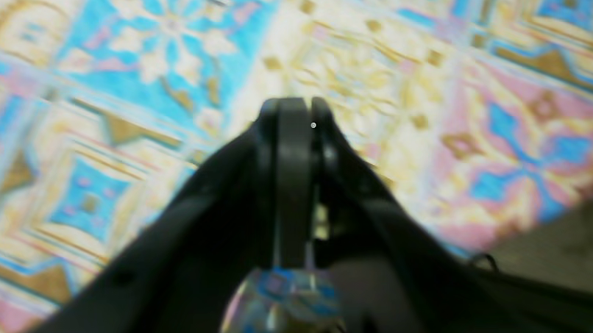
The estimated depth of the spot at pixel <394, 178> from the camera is 7.3 in.
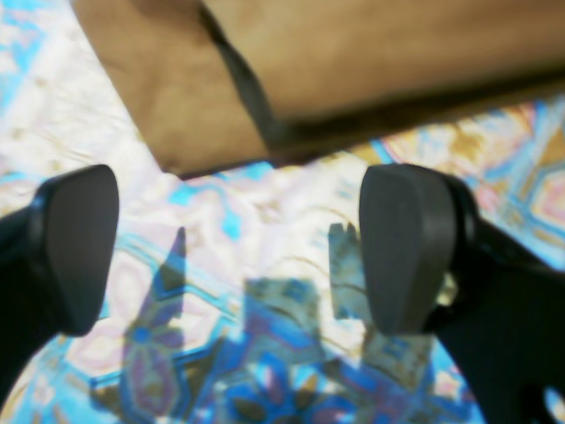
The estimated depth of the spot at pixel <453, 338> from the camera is 3.2 in.
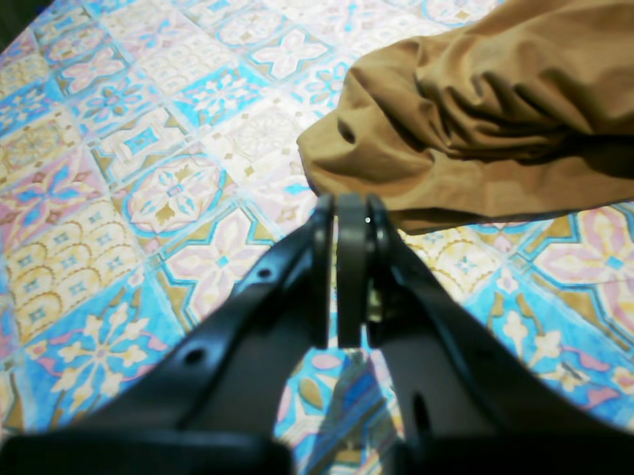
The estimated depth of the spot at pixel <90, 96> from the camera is 17.1 in.
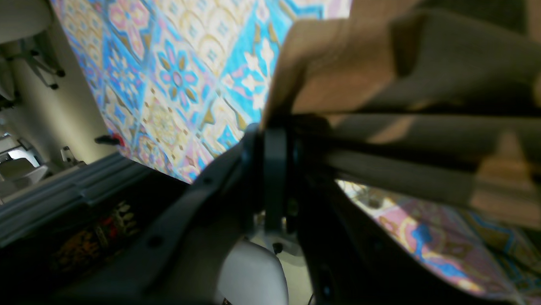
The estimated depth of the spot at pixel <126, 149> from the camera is 18.4 in.
